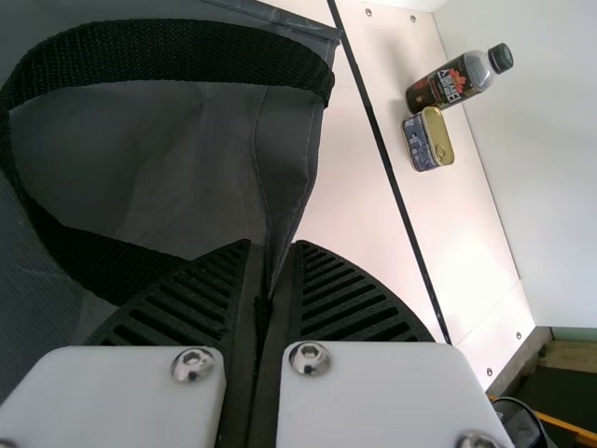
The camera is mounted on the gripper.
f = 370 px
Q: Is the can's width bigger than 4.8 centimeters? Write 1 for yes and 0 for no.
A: 1
